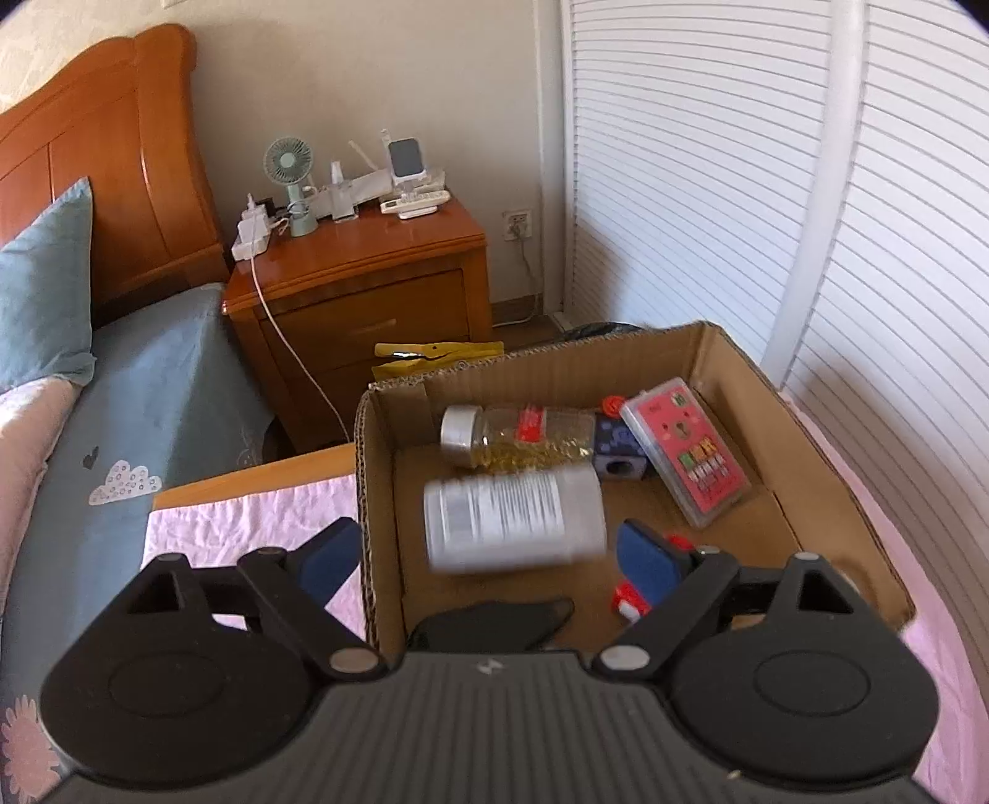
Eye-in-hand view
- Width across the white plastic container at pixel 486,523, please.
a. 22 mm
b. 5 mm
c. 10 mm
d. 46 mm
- d
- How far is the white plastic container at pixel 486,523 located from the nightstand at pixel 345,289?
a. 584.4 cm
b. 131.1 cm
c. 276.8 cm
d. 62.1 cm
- d
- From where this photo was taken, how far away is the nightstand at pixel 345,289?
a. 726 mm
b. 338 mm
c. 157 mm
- a
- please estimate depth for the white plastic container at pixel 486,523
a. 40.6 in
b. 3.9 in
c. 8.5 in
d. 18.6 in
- c
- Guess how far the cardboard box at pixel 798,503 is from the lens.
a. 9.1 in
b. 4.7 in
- a
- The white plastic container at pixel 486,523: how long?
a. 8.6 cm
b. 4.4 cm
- a
